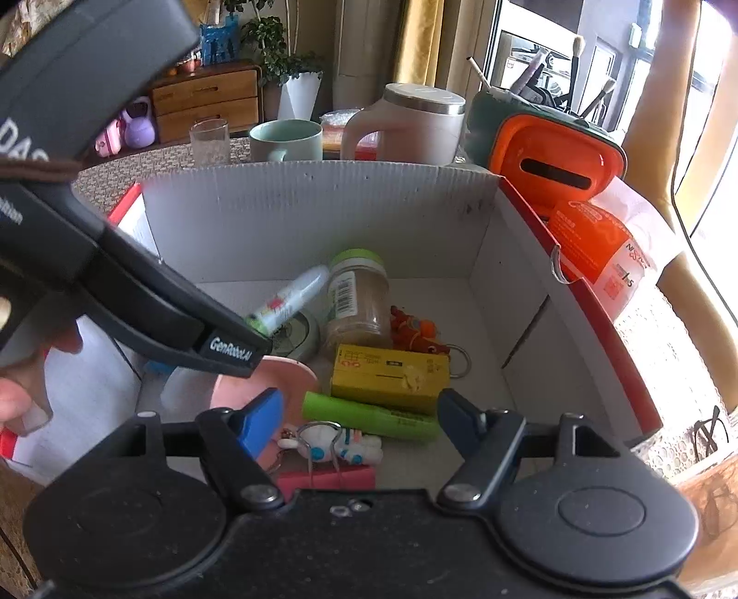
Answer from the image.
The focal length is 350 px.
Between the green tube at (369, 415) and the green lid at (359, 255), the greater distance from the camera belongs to the green lid.
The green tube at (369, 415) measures 1.6 centimeters across.
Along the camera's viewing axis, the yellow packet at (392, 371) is 19.3 centimeters out.
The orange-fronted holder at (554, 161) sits 31.0 centimeters from the camera.
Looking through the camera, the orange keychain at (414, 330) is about 23.6 centimeters away.
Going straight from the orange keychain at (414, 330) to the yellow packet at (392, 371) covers 5.2 centimeters.
